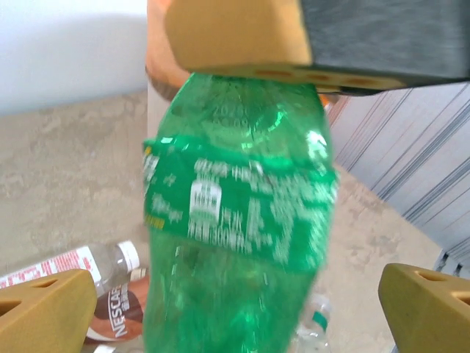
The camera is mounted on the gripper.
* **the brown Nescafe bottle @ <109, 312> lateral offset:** 12.7 centimeters left
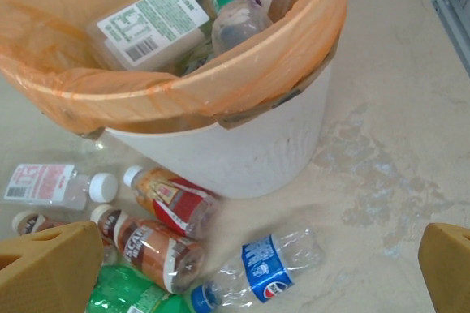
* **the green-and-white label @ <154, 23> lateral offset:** 10.2 centimeters left
